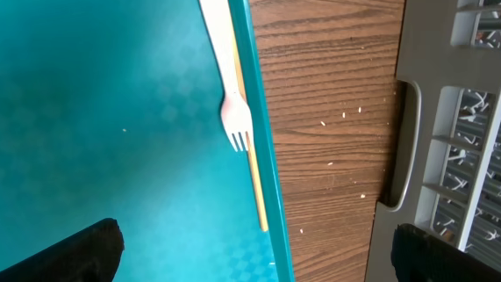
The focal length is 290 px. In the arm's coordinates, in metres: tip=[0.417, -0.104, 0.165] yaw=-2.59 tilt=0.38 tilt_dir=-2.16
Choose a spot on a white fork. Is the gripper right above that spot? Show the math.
White fork: pixel (234, 128)
Going straight down, the gripper lands at: (192, 118)
Error right in the picture ~ 0.034 m
Error up in the picture ~ -0.009 m
Picture right, in the arm's axes = (cos(yaw), sin(yaw)) = (cos(-2.59), sin(-2.59)) = (-0.852, -0.524)
Picture up, in the arm's axes = (-sin(yaw), cos(yaw)) = (0.524, -0.852)
Move = error right * picture right + error up * picture up = 0.034 * (-0.852, -0.524) + (-0.009) * (0.524, -0.852) = (-0.034, -0.010) m
Target = tip + move = (0.417, -0.104) + (-0.034, -0.010) = (0.383, -0.114) m
Length of the move = sqrt((-0.034)**2 + (-0.010)**2) = 0.035 m
Lined up (within 0.02 m)? 0.035 >= 0.02, so no
